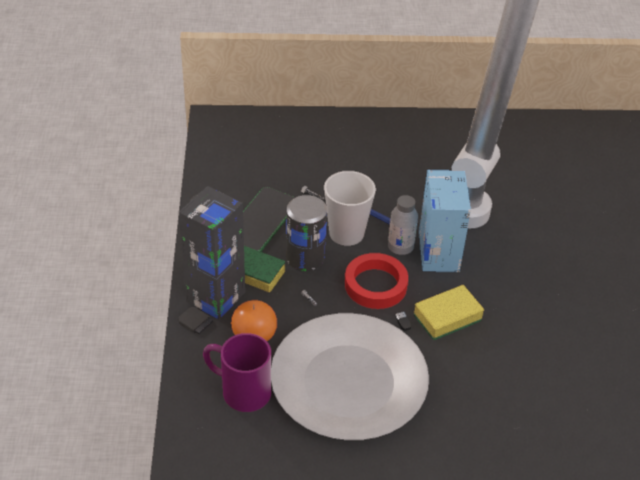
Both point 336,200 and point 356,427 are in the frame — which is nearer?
point 356,427

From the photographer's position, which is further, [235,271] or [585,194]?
[585,194]

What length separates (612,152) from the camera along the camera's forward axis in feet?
6.58

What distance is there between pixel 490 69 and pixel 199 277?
56.4cm

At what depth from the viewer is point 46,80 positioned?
3529 millimetres

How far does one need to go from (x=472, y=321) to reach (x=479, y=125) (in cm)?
32.3

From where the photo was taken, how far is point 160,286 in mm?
2875

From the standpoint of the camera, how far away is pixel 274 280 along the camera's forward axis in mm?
1715

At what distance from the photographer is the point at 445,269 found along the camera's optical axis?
1.76 m

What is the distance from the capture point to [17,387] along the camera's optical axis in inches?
102.94

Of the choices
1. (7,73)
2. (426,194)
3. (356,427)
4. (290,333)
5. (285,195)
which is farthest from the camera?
(7,73)

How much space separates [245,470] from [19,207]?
1.84 meters

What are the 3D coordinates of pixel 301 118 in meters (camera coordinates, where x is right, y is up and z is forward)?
(-0.037, 0.242, 2.047)

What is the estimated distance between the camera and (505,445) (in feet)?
4.98

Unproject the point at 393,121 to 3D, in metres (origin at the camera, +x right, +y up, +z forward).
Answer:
(0.146, 0.236, 2.050)

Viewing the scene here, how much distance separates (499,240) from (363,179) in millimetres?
269

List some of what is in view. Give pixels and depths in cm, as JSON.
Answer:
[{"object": "mug", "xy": [243, 384], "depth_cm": 149.5}, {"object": "can", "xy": [306, 233], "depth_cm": 168.4}]

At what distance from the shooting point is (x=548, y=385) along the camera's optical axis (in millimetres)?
1598
